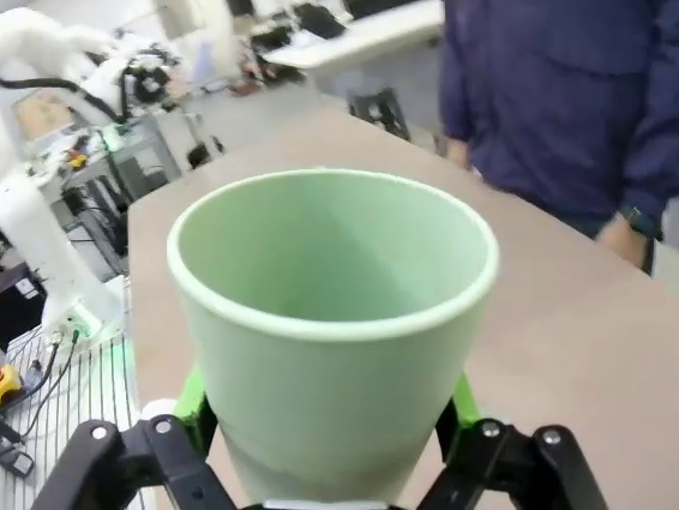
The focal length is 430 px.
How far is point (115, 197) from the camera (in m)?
2.470
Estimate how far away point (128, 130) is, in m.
2.339
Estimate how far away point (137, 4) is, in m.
4.684
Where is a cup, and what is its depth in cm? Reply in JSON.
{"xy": [330, 306], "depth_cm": 16.4}
